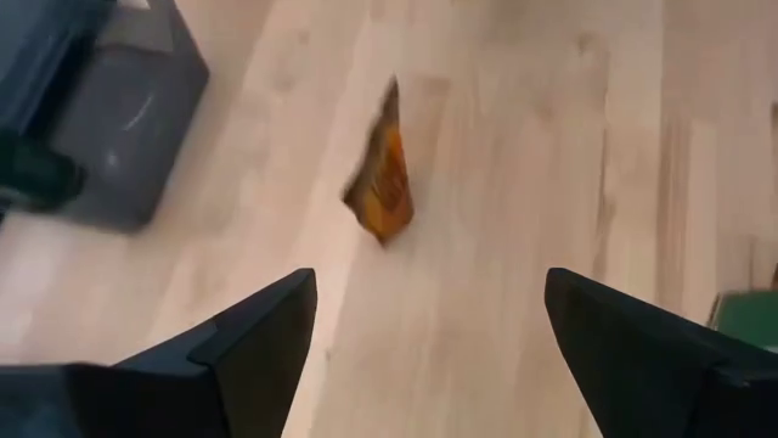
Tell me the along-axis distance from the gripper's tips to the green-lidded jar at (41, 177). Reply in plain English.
Still 190 mm.
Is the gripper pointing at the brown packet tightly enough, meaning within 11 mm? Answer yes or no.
no
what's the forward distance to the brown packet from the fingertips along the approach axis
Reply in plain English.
It's 146 mm.
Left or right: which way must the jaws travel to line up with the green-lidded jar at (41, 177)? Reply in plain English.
I'd say left.
